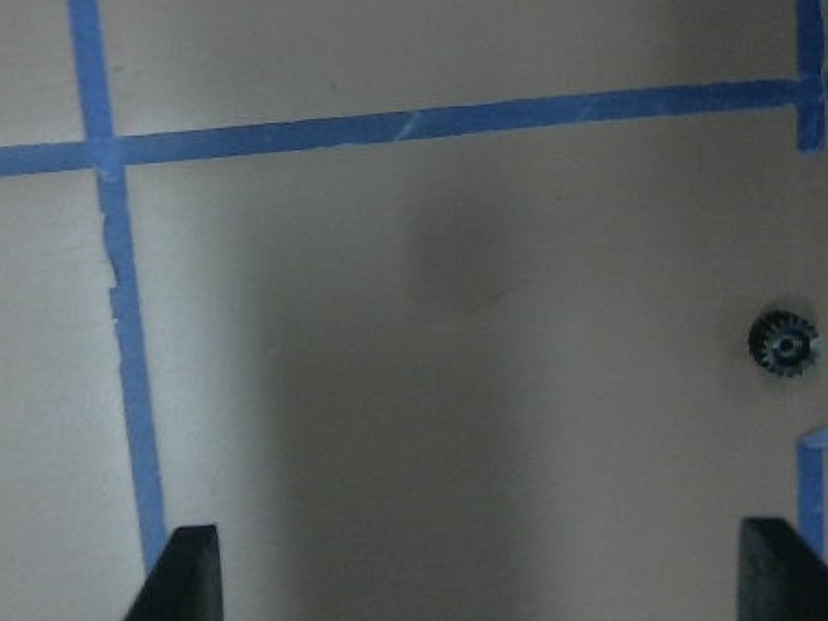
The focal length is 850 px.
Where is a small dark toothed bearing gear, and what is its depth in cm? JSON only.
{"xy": [783, 339], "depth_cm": 29.0}
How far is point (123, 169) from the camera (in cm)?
27.4
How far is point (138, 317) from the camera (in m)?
0.282
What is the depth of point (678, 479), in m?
0.300
